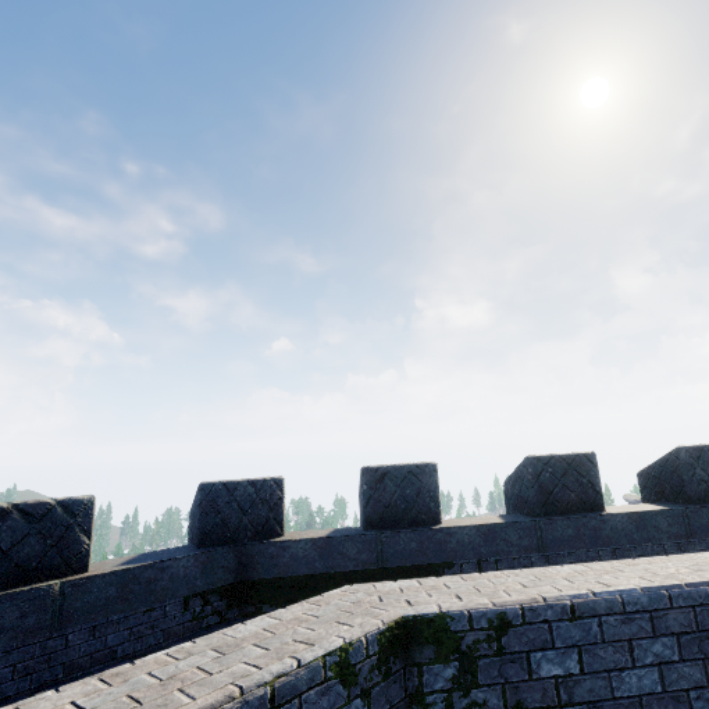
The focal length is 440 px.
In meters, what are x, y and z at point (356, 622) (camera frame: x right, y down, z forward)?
(0.03, 1.97, 3.23)

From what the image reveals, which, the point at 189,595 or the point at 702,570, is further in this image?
the point at 189,595

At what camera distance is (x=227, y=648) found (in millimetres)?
2966

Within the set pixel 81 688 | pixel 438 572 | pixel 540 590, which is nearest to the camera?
pixel 81 688

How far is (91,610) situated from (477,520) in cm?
572

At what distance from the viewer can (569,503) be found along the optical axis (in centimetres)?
766

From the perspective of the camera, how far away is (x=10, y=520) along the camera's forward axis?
5.35 m

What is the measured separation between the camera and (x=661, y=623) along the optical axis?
333 cm

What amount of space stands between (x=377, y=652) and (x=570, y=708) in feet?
5.11

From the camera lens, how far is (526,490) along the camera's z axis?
788cm

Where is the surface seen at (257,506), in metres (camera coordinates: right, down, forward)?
(-1.55, 2.57, 7.45)

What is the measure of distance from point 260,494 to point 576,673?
17.5 ft

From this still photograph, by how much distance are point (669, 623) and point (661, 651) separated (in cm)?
22

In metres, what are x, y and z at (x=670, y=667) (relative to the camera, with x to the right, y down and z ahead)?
(2.46, 2.46, 3.26)

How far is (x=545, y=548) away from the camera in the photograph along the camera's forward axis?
7181mm

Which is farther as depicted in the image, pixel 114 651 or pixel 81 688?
pixel 114 651

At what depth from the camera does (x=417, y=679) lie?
3225 mm

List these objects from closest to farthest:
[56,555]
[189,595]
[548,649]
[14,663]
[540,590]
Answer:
[548,649] < [540,590] < [14,663] < [56,555] < [189,595]

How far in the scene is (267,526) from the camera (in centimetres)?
744

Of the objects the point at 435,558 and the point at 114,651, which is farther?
the point at 435,558

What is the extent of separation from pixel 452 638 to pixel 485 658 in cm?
29

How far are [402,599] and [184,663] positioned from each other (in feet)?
5.52

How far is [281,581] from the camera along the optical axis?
7013 millimetres
